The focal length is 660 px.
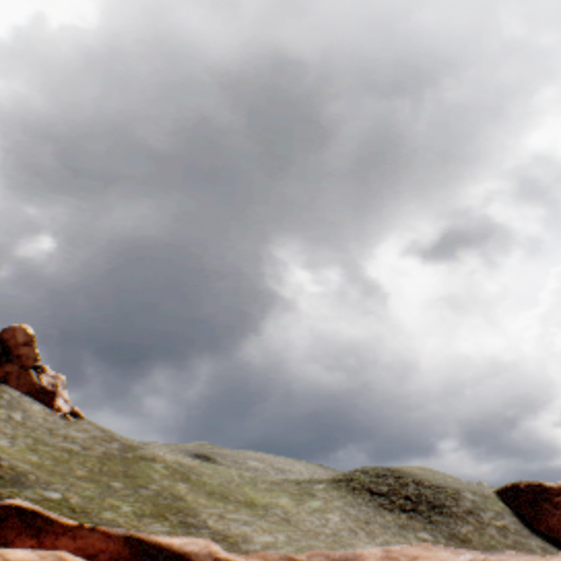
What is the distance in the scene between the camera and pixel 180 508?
48748 millimetres

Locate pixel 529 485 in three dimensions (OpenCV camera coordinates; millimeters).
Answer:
(25082, 20460, 62772)

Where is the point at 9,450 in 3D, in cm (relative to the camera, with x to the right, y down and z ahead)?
(-1936, 1274, 5631)

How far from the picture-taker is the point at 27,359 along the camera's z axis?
7526 cm

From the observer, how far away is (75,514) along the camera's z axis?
1735 inches

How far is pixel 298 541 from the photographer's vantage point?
44.4 meters

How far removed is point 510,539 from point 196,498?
85.2 feet

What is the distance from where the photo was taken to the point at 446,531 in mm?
53672

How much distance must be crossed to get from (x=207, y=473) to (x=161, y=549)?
95.2ft

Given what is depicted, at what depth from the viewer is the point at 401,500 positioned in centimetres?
5942

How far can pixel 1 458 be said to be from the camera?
2010 inches

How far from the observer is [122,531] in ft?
118

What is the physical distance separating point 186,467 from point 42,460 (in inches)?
543

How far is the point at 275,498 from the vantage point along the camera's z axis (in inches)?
2276

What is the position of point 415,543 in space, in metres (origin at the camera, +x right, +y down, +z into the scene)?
(9.87, 18.28, 45.82)
